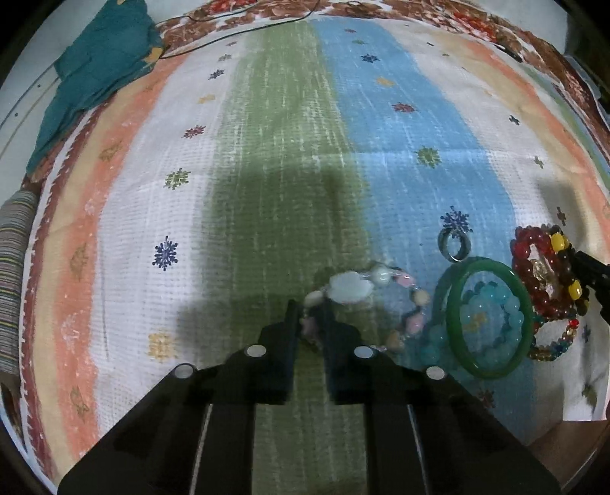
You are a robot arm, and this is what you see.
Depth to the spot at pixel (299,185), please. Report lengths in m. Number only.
0.146

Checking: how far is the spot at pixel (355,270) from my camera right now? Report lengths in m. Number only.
0.124

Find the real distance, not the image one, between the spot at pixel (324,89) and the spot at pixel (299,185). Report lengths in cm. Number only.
11.8

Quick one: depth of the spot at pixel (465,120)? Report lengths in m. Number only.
0.159

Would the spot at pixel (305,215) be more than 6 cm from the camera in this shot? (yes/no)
Yes

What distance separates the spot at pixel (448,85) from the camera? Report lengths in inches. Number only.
7.1

